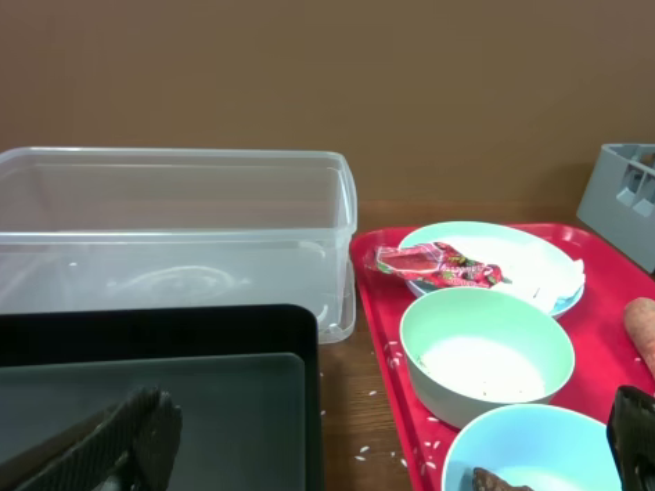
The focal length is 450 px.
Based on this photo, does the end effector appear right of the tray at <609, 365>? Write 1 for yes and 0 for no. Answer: 0
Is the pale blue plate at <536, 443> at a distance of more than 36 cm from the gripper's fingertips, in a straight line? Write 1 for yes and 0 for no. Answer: 0
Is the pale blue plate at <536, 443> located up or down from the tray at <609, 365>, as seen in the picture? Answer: down
